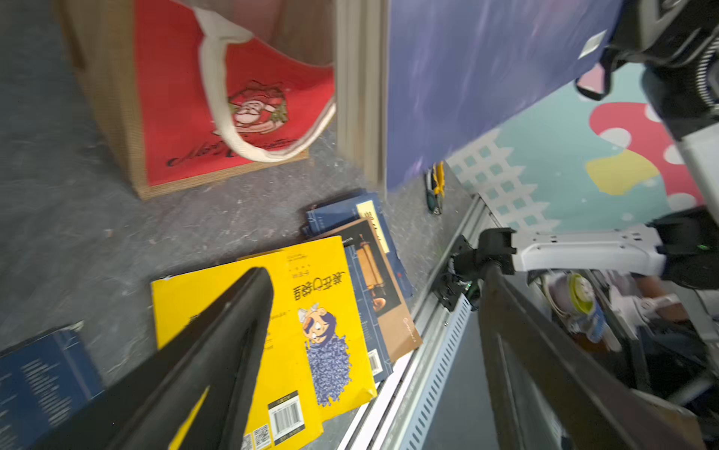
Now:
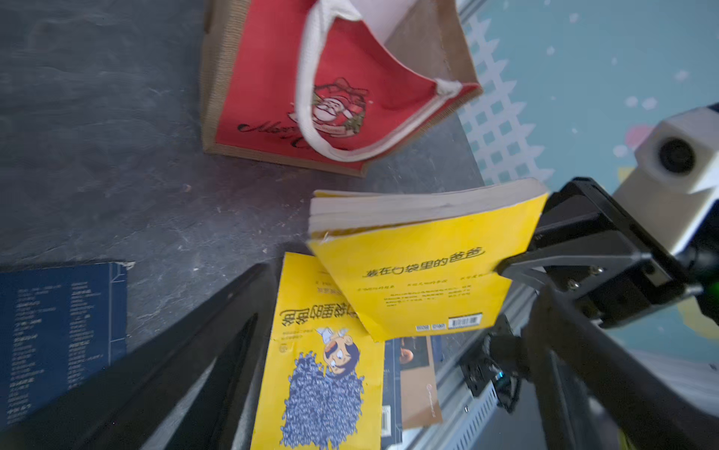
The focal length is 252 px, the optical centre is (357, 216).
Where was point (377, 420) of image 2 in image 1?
[366, 364]
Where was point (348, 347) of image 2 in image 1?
[324, 316]
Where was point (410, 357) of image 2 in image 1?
[383, 303]
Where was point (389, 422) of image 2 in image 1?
[378, 361]
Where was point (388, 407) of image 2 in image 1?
[374, 351]
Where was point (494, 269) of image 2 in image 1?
moved
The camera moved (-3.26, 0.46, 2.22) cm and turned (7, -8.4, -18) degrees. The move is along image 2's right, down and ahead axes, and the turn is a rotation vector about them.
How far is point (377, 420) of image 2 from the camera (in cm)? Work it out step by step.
Same point in image 1: (366, 364)
Lens distortion: small, but non-square pixels can throw off triangulation
Depth ≈ 33.5 cm
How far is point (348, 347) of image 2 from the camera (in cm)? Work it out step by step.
Same point in image 1: (324, 316)
Lens distortion: small, but non-square pixels can throw off triangulation
Depth ≈ 34.4 cm
